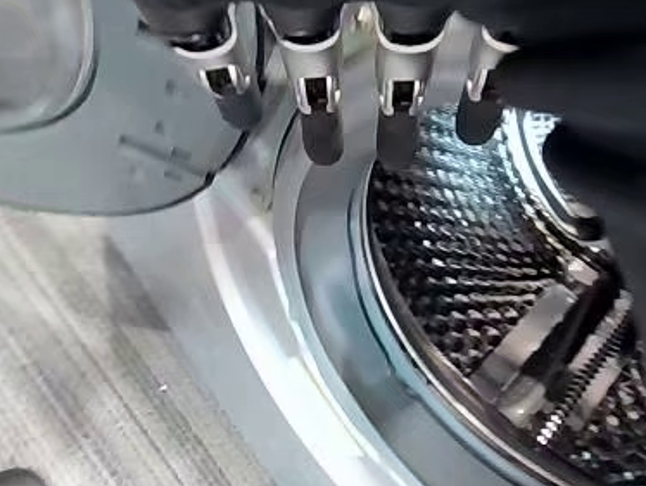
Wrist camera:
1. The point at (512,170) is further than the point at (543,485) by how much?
33.1 cm
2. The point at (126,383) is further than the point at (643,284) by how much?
49.0 cm
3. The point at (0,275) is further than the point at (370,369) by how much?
12.1 cm
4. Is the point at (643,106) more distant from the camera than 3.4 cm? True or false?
True
